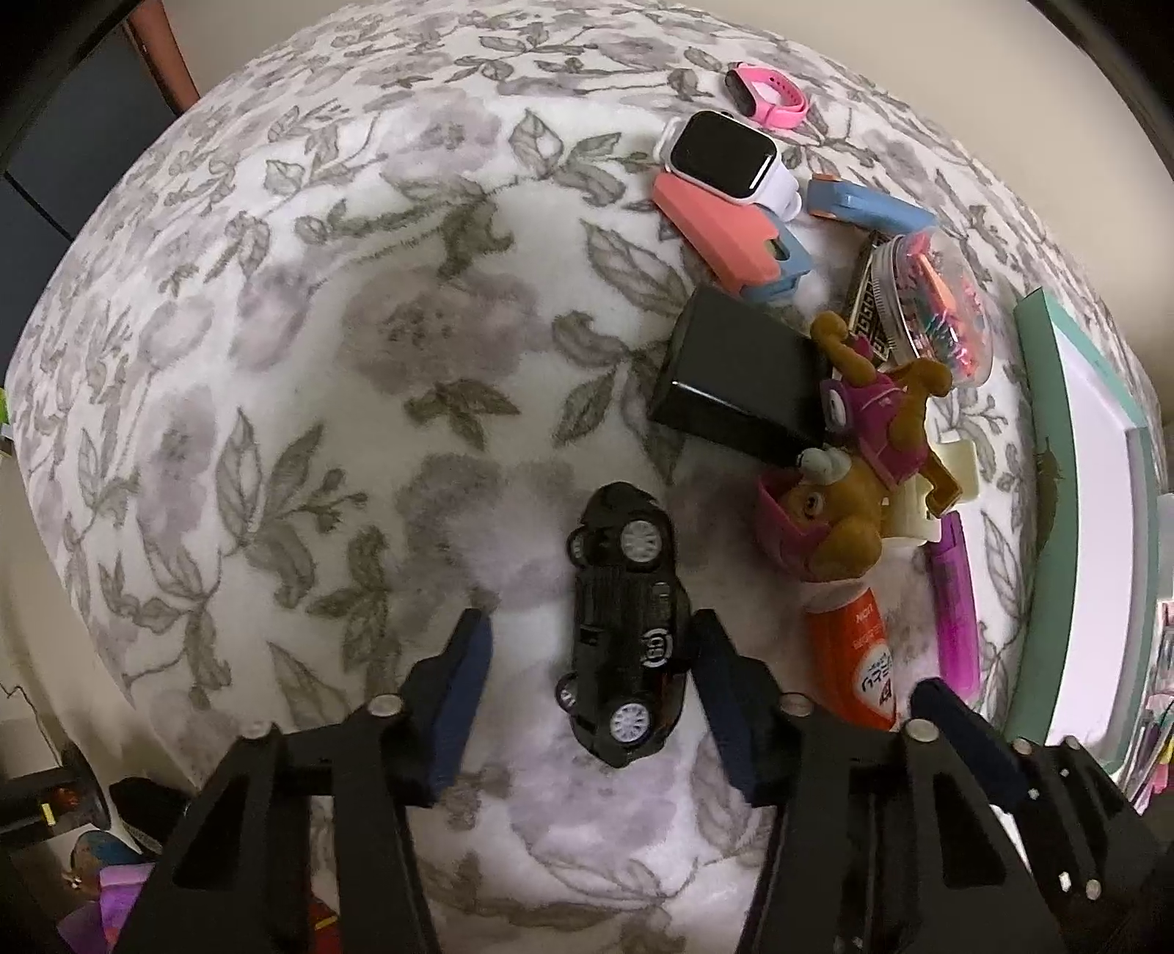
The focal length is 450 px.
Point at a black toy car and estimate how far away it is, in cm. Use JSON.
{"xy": [621, 693], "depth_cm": 10.2}
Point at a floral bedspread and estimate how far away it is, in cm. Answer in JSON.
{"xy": [328, 379], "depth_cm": 14.0}
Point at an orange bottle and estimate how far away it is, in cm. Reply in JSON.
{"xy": [845, 627], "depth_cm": 11.6}
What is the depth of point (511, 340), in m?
0.146
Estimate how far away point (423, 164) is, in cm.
16.1
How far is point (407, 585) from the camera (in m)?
0.131
